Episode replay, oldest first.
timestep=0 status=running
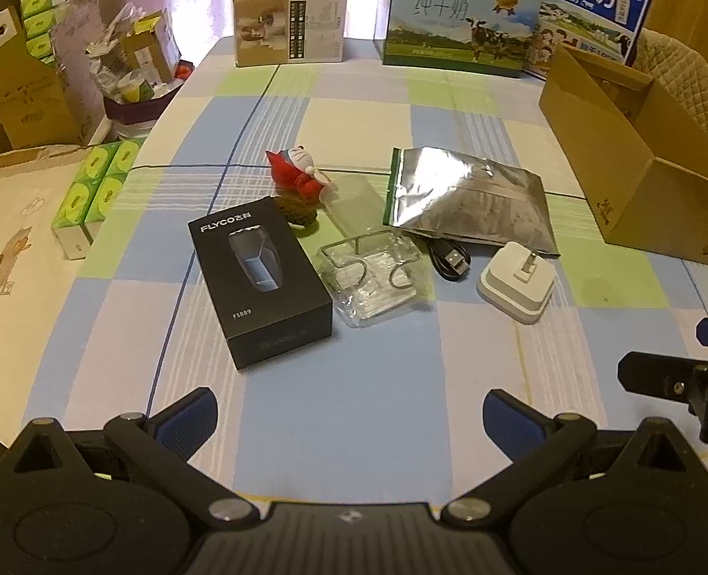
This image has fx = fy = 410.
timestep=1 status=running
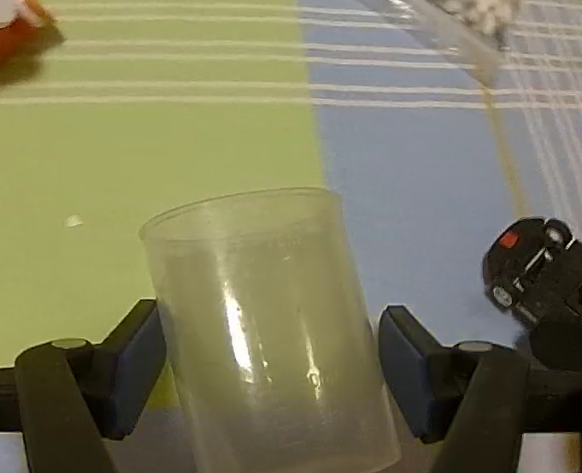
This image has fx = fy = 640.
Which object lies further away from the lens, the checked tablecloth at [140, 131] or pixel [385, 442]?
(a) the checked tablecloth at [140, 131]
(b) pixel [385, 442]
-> (a) the checked tablecloth at [140, 131]
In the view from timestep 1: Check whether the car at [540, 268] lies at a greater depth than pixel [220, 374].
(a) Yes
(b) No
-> (a) Yes
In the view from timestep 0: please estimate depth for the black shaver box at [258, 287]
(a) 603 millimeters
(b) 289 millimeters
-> (b) 289 millimeters
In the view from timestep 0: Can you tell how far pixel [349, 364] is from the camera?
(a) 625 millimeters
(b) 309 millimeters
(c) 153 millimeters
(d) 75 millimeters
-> (b) 309 millimeters
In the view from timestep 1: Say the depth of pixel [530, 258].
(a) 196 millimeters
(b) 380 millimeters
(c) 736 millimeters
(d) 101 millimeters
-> (a) 196 millimeters
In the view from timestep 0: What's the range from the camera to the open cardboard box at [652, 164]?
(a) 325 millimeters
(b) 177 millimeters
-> (a) 325 millimeters
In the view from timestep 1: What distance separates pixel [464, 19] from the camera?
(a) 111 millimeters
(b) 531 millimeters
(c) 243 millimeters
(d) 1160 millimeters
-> (c) 243 millimeters
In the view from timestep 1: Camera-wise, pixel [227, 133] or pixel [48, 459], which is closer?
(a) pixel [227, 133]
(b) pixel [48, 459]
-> (b) pixel [48, 459]
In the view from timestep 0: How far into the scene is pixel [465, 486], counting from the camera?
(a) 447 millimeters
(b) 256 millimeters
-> (b) 256 millimeters
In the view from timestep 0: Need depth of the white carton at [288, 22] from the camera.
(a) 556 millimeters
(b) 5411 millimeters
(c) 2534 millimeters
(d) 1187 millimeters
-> (a) 556 millimeters
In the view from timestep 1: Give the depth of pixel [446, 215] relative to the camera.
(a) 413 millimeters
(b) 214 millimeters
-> (b) 214 millimeters
